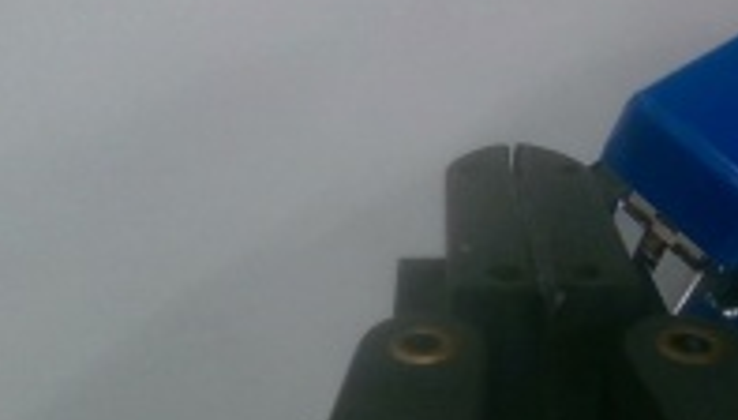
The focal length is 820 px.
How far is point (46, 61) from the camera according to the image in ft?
0.61

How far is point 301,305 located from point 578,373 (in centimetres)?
8.2

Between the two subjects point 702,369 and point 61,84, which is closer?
point 702,369

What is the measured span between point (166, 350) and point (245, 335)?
0.53 inches

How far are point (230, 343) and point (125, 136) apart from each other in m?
0.05

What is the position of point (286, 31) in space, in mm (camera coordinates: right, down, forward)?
(-19, -42, 192)

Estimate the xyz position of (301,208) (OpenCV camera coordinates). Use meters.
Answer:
(-0.013, -0.001, 0.164)

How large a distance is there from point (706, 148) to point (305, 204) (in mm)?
87

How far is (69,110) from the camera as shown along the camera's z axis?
17.8 centimetres

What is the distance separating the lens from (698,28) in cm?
19.5

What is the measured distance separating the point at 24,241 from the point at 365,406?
0.12 meters

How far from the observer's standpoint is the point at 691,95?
0.10m

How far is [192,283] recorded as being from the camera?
154 millimetres

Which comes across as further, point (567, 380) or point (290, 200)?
point (290, 200)

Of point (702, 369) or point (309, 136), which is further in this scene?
point (309, 136)

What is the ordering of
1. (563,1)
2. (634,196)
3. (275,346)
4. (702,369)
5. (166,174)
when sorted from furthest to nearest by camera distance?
(563,1)
(166,174)
(275,346)
(634,196)
(702,369)

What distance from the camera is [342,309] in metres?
0.15

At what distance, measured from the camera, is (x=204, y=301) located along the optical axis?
0.15 meters

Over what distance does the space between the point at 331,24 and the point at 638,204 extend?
0.384 feet

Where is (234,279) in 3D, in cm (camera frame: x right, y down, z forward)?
(-2.5, 1.3, 15.4)

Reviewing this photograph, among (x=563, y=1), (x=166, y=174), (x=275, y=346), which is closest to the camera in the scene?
(x=275, y=346)

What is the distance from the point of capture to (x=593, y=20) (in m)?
0.20

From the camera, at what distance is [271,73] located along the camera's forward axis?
184mm
